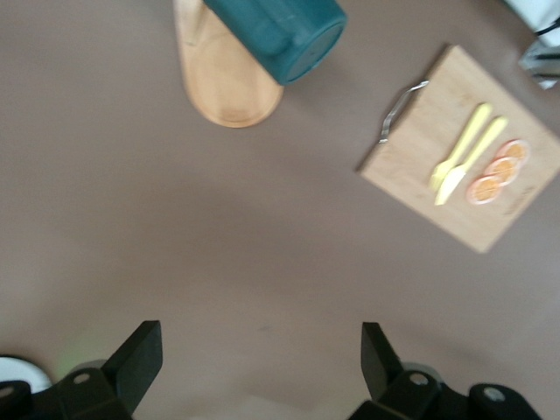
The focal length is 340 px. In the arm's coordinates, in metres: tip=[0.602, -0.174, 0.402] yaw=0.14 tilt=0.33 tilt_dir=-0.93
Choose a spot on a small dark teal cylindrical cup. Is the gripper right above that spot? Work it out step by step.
Small dark teal cylindrical cup: at (283, 35)
Going straight down, the gripper lands at: (233, 159)
Gap right in the image ≈ 0.049 m
Gap up in the image ≈ 0.156 m
Image right, in the arm's axes = (cos(yaw), sin(yaw)) = (cos(0.14), sin(0.14)) = (0.990, 0.140)
Image up, in the arm's axes = (-sin(yaw), cos(yaw)) = (-0.140, 0.990)
Move = gap right × image right + gap up × image up = 0.049 × (0.990, 0.140) + 0.156 × (-0.140, 0.990) = (0.027, 0.161) m
New position = tip + move = (0.602, -0.174) + (0.027, 0.161) = (0.629, -0.013) m
Distance to move = √(0.027² + 0.161²) = 0.163 m
Lined up (within 0.02 m)? 0.163 ≥ 0.02, so no
